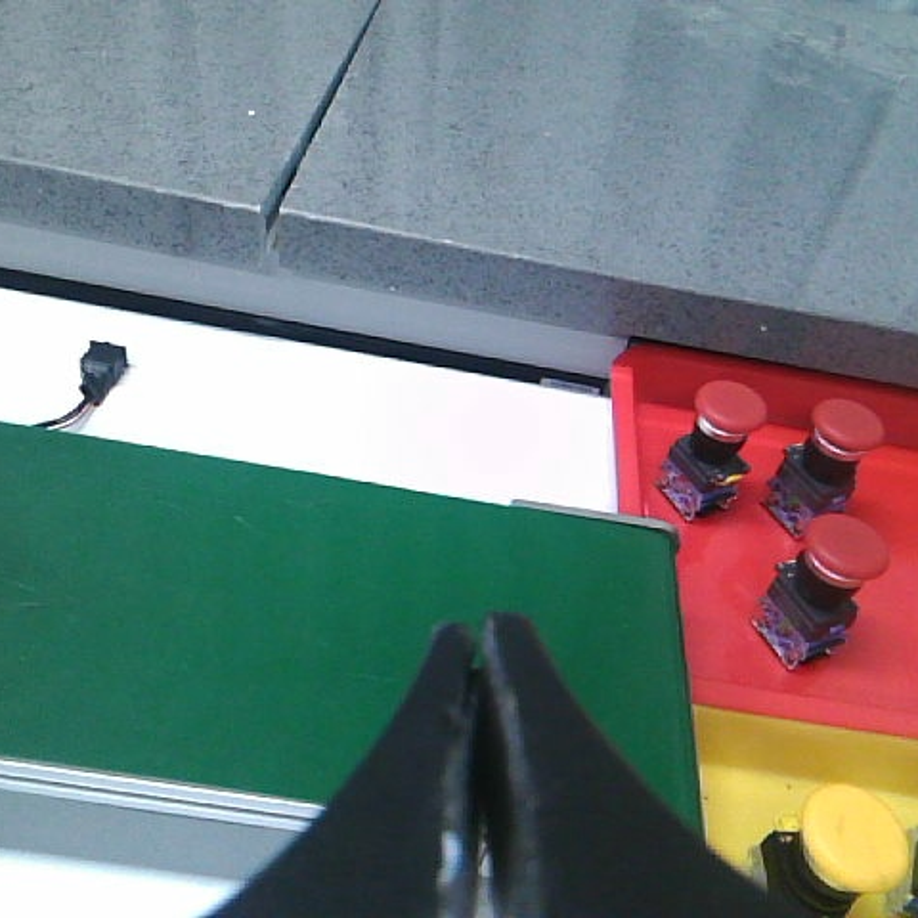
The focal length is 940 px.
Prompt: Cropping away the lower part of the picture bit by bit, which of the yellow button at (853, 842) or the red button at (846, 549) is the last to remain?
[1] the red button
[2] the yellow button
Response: [1]

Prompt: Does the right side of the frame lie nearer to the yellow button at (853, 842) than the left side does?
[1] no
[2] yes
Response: [2]

